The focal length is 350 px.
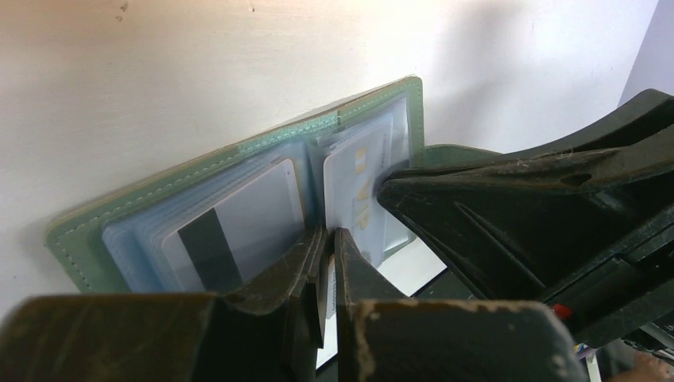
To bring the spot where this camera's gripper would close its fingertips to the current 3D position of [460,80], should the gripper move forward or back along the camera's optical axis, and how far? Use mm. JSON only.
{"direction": "forward", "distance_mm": 50}

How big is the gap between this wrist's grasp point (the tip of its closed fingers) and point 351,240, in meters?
0.028

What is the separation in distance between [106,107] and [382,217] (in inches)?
5.18

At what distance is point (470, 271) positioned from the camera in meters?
0.157

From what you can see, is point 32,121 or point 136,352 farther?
point 32,121

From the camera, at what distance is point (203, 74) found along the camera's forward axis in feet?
0.337

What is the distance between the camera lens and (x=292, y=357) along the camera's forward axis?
6.7 centimetres

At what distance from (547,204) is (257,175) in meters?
0.111

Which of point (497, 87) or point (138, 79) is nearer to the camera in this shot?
point (138, 79)

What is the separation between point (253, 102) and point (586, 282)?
0.461ft

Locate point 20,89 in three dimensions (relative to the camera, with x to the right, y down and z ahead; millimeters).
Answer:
(-73, -24, 77)

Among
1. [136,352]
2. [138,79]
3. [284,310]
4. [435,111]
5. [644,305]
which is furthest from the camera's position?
[435,111]

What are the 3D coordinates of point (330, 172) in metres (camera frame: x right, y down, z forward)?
(-0.005, -0.009, 0.143)

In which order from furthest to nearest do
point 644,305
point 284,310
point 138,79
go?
point 644,305 > point 138,79 > point 284,310

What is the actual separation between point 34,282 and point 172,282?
0.034 metres

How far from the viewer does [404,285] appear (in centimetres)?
24.9

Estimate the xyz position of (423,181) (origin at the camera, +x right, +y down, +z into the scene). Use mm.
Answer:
(36, -6, 153)

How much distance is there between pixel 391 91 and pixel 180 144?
97 mm

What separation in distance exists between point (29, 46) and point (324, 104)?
89mm

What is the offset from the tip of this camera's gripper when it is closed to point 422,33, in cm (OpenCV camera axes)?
(4.3, -9.3, 1.3)

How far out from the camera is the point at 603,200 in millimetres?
123

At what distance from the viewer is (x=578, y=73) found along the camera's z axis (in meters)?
0.343

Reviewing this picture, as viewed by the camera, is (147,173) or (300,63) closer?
(147,173)

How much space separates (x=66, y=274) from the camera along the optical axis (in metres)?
0.096

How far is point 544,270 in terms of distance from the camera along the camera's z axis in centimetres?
14.3

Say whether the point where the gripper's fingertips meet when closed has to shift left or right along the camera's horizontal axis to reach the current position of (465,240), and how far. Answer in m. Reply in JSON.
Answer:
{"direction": "right", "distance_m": 0.061}

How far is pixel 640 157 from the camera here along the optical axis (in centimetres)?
11.7
